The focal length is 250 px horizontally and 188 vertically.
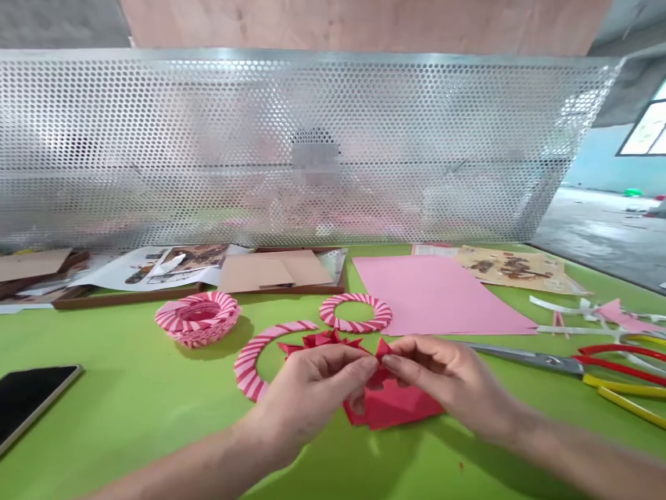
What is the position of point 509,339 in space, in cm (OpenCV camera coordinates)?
(23.1, 15.6, 33.6)

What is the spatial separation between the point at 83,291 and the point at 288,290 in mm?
361

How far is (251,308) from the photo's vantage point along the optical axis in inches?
16.43

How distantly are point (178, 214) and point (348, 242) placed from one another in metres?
0.64

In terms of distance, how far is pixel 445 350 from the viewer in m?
0.21

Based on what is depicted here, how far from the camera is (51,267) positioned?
1.546ft

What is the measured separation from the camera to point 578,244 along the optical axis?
2.65 meters

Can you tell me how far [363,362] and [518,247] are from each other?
2.162 feet

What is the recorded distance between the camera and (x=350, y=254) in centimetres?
61.7

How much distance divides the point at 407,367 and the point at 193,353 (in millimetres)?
260

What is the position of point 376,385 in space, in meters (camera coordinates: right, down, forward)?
(0.035, 0.145, 0.203)

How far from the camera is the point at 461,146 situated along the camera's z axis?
1031mm

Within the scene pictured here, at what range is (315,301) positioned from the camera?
0.42 metres

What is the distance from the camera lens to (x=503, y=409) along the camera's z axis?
17.3cm

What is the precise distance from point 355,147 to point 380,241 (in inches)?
24.73

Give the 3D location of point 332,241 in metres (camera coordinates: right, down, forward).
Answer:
(-0.003, -0.036, 0.727)

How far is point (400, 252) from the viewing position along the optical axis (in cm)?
62.9

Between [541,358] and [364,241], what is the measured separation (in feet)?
1.63
